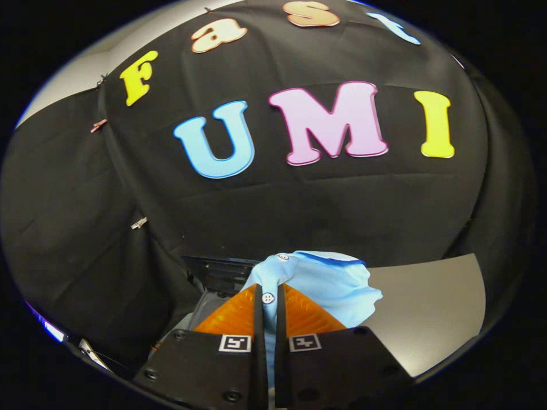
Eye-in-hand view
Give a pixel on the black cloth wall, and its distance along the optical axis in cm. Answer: x=300, y=210, 73.9 cm
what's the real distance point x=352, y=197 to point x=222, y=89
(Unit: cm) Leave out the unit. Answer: 66.4
